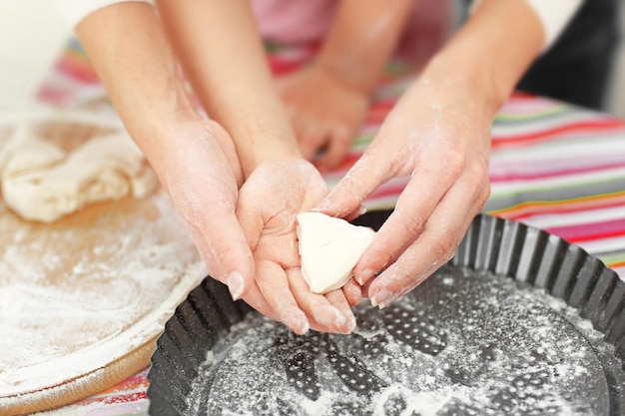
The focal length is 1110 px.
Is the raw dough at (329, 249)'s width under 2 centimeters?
no
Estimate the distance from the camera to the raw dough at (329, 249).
67.0 centimeters
